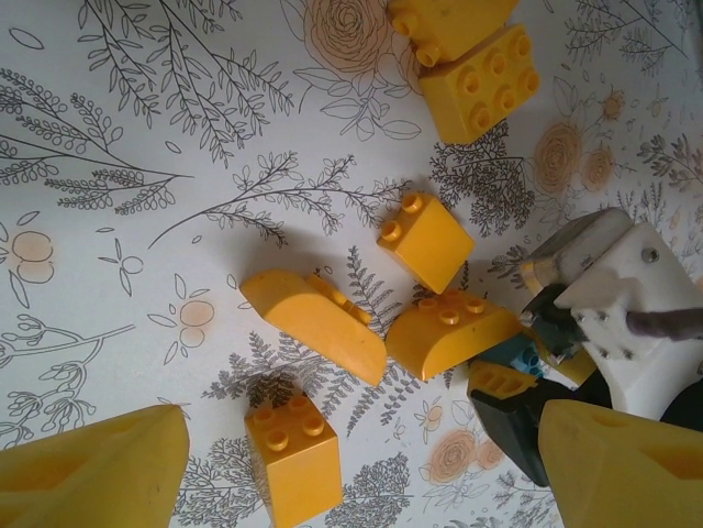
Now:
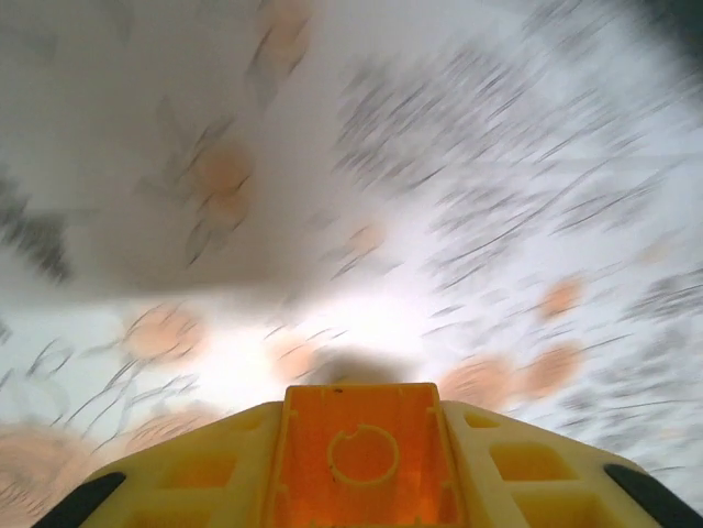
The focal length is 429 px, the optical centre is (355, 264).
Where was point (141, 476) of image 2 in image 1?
on the gripper
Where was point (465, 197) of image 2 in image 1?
out of view
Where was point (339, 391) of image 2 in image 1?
moved
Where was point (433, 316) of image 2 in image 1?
[559, 65]
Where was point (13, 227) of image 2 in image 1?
out of view
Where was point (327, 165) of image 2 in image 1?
out of view
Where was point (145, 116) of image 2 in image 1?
out of view
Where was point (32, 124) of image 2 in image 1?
out of view
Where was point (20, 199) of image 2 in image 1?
out of view
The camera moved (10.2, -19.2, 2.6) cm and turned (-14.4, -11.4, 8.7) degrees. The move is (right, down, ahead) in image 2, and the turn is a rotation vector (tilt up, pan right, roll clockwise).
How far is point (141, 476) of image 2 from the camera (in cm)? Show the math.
Match in image 1: it moves with the camera, so can't triangulate
Estimated depth: about 6.3 cm
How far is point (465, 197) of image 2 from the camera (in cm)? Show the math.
Match in image 1: out of view, so can't triangulate
Estimated depth: about 12.7 cm
